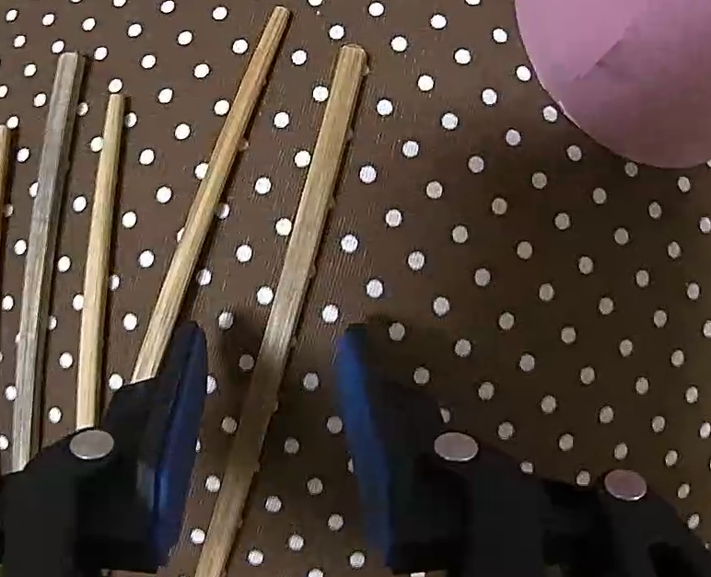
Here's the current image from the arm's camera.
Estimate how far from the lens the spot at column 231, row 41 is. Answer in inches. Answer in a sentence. The range from the camera to the spot at column 231, row 41 is 5.2 inches.
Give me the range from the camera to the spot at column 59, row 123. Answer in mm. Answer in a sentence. The estimated depth of the spot at column 59, row 123 from the camera is 133 millimeters.
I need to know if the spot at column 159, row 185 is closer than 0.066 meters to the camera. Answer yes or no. no
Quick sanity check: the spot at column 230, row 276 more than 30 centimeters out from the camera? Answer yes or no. no
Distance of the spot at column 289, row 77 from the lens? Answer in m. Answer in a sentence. The spot at column 289, row 77 lies at roughly 0.132 meters from the camera.
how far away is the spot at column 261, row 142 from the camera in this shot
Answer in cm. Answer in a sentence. The estimated depth of the spot at column 261, row 142 from the camera is 13.3 centimeters.
